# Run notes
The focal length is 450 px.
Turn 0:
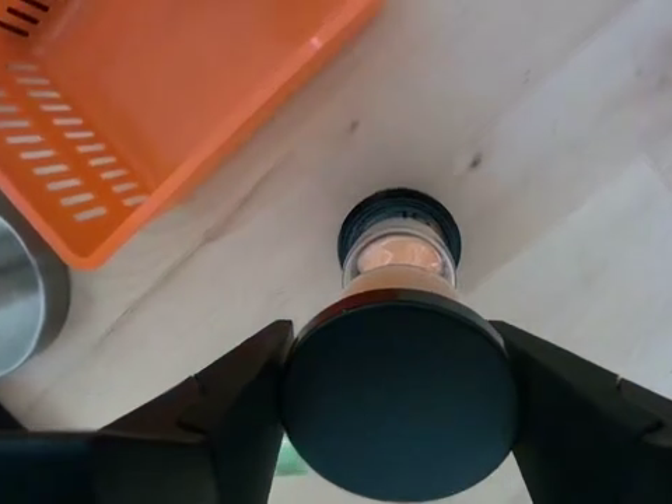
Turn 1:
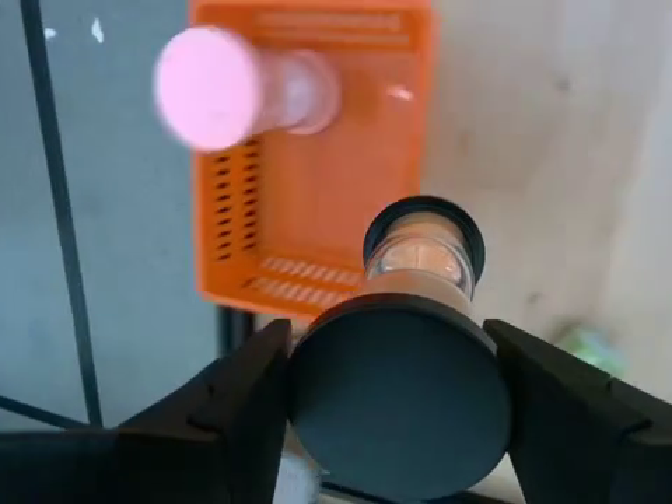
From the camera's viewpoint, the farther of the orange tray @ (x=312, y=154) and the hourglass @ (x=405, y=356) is the orange tray.
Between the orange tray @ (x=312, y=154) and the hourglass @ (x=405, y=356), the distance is 0.19m.
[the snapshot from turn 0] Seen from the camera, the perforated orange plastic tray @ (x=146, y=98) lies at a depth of 0.18m.
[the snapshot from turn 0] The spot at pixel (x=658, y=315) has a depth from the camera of 0.17m.
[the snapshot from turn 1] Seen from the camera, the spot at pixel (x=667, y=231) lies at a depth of 0.21m.
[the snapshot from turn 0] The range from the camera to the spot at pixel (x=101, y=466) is 0.04m.
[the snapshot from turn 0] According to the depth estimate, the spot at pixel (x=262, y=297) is 0.20m from the camera.
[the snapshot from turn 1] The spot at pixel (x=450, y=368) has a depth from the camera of 0.08m.
